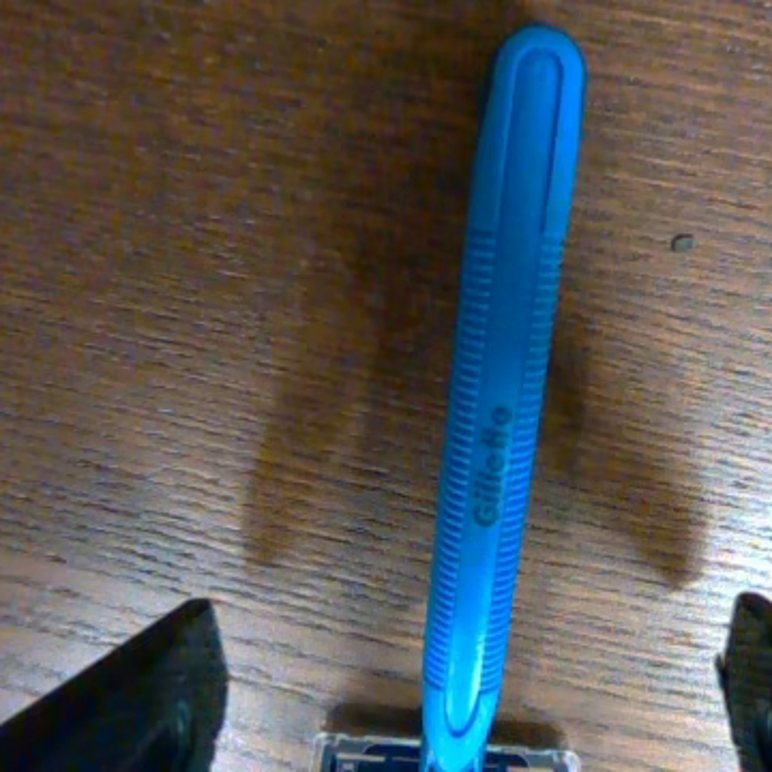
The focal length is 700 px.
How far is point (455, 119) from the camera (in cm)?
7.9
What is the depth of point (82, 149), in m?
0.080
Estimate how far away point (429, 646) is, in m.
0.088
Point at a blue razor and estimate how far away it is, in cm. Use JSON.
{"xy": [532, 119], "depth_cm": 6.9}
